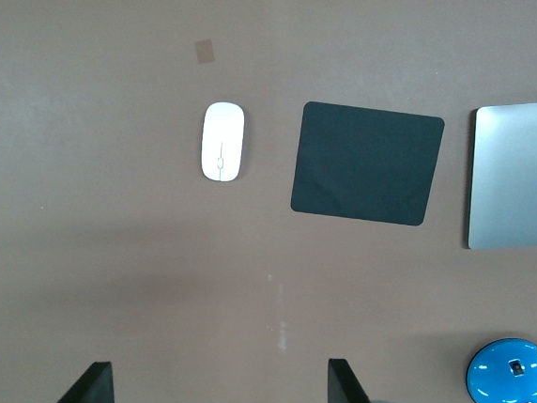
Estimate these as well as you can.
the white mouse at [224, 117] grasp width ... 5.7 centimeters
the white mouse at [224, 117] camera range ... 52.5 centimeters
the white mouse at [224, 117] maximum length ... 11.2 centimeters
